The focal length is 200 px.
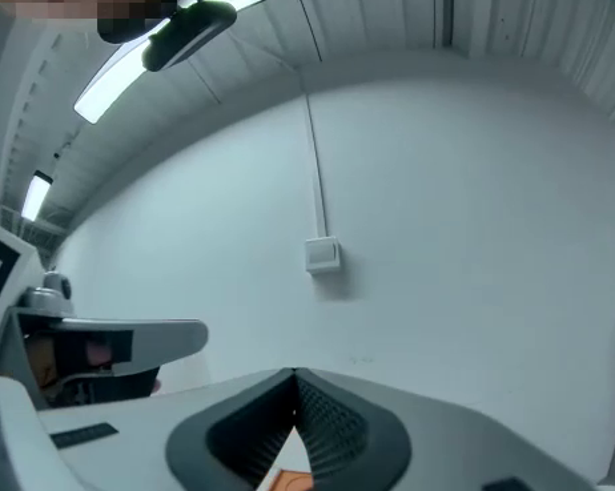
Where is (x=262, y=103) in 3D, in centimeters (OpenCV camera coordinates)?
(-22.6, -77.2, 96.0)

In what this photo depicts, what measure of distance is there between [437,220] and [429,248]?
85 mm

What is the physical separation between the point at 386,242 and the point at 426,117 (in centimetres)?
53.5

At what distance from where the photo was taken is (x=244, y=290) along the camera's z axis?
0.567 metres

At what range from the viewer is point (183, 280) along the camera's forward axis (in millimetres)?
655

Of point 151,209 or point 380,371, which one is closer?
point 380,371

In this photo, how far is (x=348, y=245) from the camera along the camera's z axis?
0.533m

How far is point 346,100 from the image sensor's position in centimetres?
77.4

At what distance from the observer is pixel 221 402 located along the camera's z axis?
6.0cm

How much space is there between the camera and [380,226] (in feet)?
1.734

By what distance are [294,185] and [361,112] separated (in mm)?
418

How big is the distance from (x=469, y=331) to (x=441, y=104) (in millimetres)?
811

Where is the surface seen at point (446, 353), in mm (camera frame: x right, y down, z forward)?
(320, 235, 371)

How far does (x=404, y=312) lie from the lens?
434 mm

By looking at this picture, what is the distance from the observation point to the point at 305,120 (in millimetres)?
787

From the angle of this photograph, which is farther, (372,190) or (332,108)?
(332,108)

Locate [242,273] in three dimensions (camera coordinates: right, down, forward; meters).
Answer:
(-0.198, 0.084, 0.591)

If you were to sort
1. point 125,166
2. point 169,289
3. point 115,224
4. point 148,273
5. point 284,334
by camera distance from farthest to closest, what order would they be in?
point 125,166 > point 115,224 > point 148,273 > point 169,289 > point 284,334

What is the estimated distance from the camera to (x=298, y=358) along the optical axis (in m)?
0.453

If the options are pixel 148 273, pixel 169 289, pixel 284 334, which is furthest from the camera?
pixel 148 273

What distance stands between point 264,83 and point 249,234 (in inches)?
42.48

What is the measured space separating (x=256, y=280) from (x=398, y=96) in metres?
0.906

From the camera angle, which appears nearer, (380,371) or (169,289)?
(380,371)
